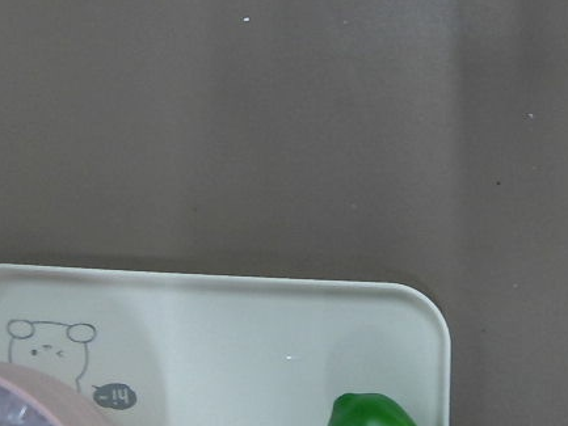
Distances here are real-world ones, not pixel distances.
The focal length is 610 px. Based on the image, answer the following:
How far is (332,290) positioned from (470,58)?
0.525 feet

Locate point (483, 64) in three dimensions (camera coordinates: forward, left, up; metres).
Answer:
(0.348, -0.117, 0.087)

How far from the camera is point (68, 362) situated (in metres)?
0.396

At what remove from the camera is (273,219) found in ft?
1.219

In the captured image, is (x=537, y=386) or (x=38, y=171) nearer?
(x=537, y=386)

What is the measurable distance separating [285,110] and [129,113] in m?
0.101

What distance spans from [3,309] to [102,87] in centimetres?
15.6

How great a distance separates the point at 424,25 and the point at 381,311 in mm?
172

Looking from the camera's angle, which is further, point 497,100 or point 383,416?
point 497,100

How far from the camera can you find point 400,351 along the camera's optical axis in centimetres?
35.2

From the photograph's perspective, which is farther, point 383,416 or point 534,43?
point 534,43

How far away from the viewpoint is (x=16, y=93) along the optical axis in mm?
410

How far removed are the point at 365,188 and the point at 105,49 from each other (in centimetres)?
18.9

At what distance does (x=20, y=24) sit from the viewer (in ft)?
1.347

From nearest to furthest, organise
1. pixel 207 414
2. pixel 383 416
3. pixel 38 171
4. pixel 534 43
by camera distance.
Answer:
pixel 383 416 → pixel 534 43 → pixel 207 414 → pixel 38 171

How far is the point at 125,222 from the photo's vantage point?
392 millimetres

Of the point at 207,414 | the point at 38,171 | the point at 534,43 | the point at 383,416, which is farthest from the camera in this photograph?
the point at 38,171

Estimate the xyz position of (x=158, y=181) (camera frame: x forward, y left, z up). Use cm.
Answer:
(38.8, 7.8, 2.0)

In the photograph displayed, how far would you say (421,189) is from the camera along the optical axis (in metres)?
0.353

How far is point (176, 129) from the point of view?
0.386 metres

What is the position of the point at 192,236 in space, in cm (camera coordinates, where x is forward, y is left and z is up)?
(38.2, 5.7, -1.5)

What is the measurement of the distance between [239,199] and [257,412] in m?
0.129

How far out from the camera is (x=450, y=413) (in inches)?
13.64
